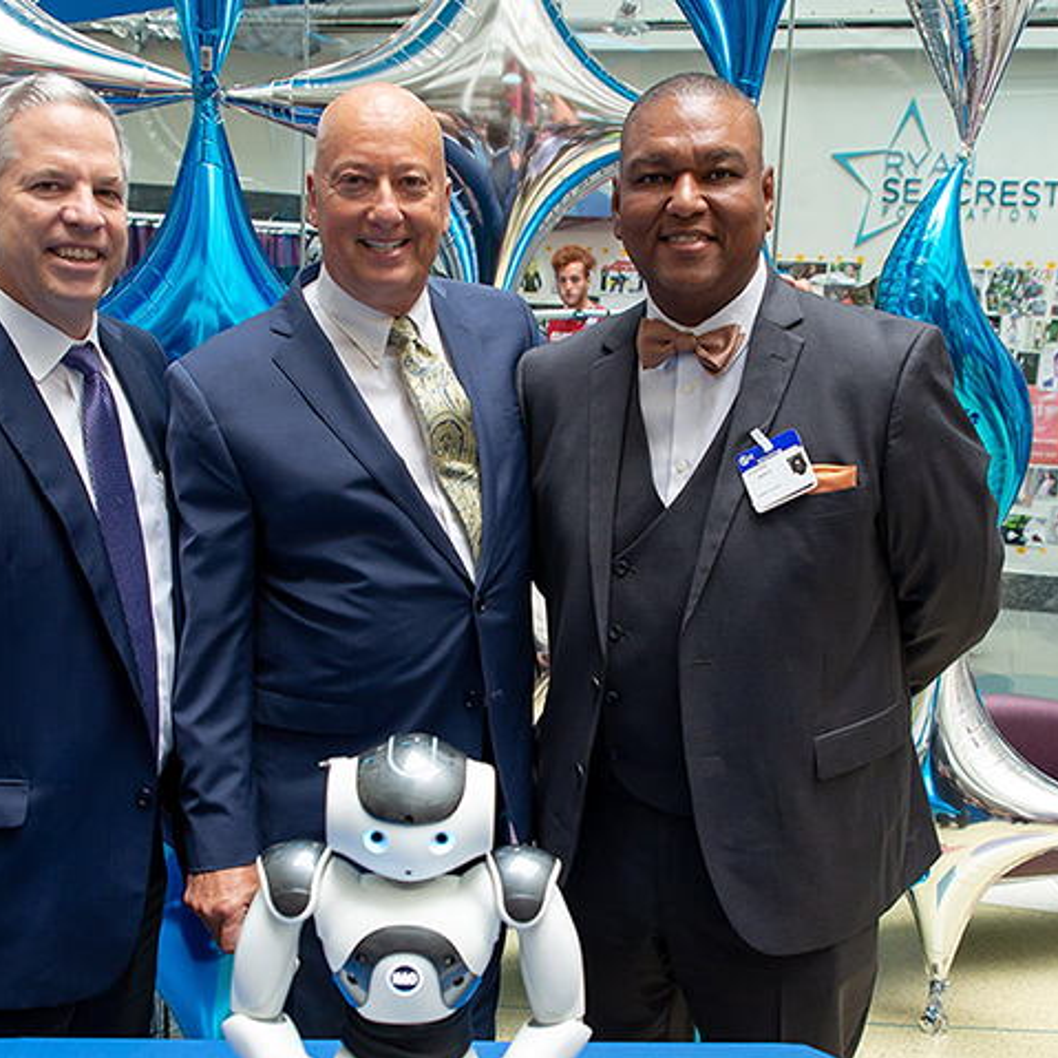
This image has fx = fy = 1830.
the dark trousers at (694, 944) / the man in gray suit at (738, 606) distance (m): 0.4
dist the white dress shirt at (138, 462) to the surface at (394, 849) (m): 0.8
the white dress shirt at (138, 462) camera distance (m): 2.1
the dark trousers at (694, 944) vs the surface at (394, 849) farther: dark trousers at (694, 944)
